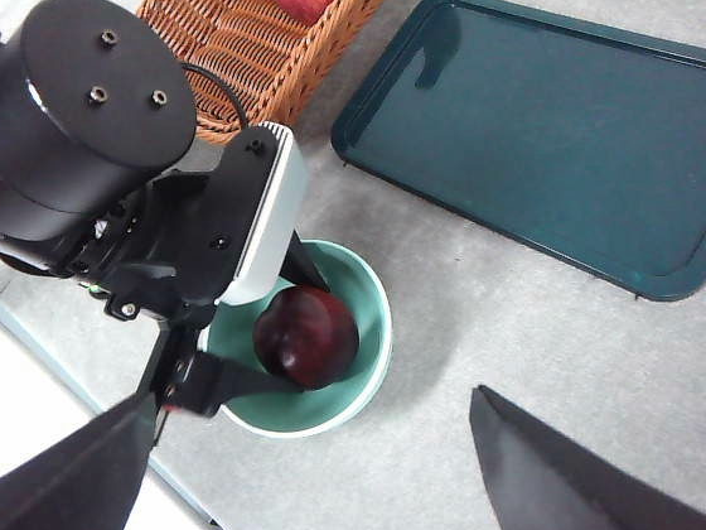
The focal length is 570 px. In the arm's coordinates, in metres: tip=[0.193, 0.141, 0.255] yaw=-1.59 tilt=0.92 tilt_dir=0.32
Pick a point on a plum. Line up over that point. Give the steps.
Plum: at (305, 336)
Going straight down, the gripper lands at: (478, 504)
Offset right in the picture ≈ -0.069 m
Offset up in the picture ≈ 0.078 m
Picture right, in the arm's axes = (cos(yaw), sin(yaw)) = (cos(-1.59), sin(-1.59)) = (-0.019, -1.000)
Picture up, in the arm's axes = (-sin(yaw), cos(yaw)) = (1.000, -0.019)
Move = offset right * picture right + offset up * picture up = -0.069 * (-0.019, -1.000) + 0.078 * (1.000, -0.019) = (0.079, 0.068) m
Goal = tip + move = (0.193, 0.141) + (0.079, 0.068) = (0.272, 0.209) m
Distance to move = sqrt(0.079^2 + 0.068^2) = 0.104 m
Already lined up (within 0.02 m)? 0.104 >= 0.02, so no
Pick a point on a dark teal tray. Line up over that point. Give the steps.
Dark teal tray: at (541, 133)
Going straight down, the gripper lands at: (478, 504)
Offset right in the picture ≈ 0.071 m
Offset up in the picture ≈ 0.225 m
Picture right, in the arm's axes = (cos(yaw), sin(yaw)) = (cos(-1.59), sin(-1.59)) = (-0.019, -1.000)
Picture up, in the arm's axes = (-sin(yaw), cos(yaw)) = (1.000, -0.019)
Move = offset right * picture right + offset up * picture up = 0.071 * (-0.019, -1.000) + 0.225 * (1.000, -0.019) = (0.224, -0.075) m
Goal = tip + move = (0.193, 0.141) + (0.224, -0.075) = (0.417, 0.066) m
Distance to move = sqrt(0.224^2 + (-0.075)^2) = 0.236 m
Already lined up (within 0.02 m)? 0.236 >= 0.02, so no
